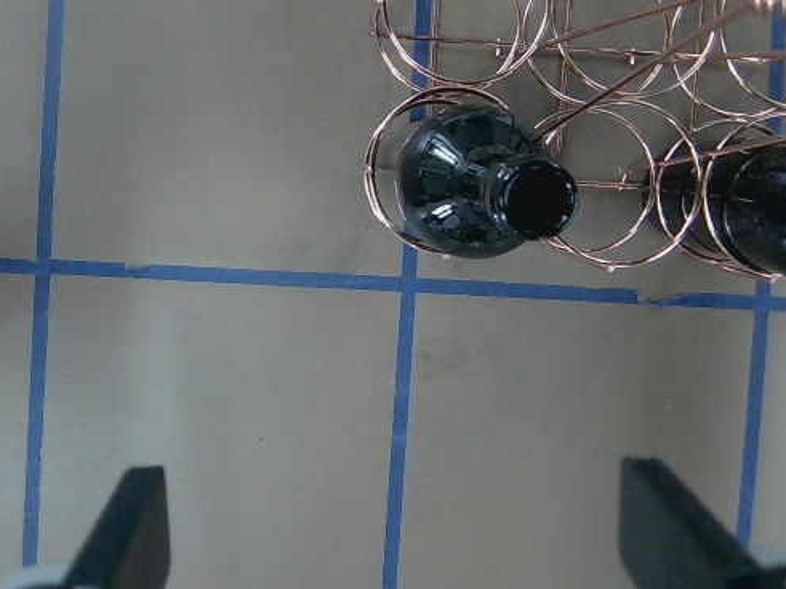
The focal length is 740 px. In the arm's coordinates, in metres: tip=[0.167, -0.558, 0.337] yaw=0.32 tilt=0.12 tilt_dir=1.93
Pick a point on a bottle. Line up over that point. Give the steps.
Bottle: pixel (484, 189)
Where the gripper would land: (356, 306)
Gap right in the picture ≈ 0.040 m
Gap up in the picture ≈ 0.067 m
Picture right, in the arm's axes = (cos(yaw), sin(yaw)) = (cos(0.32), sin(0.32)) = (0.949, 0.315)
Picture up, in the arm's axes = (-sin(yaw), cos(yaw)) = (-0.315, 0.949)
Move = gap right * picture right + gap up * picture up = 0.040 * (0.949, 0.315) + 0.067 * (-0.315, 0.949) = (0.017, 0.076) m
Goal = tip + move = (0.167, -0.558) + (0.017, 0.076) = (0.184, -0.482) m
Distance to move = sqrt(0.017^2 + 0.076^2) = 0.078 m
Lined up before moving (within 0.02 m)? 0.078 >= 0.02, so no
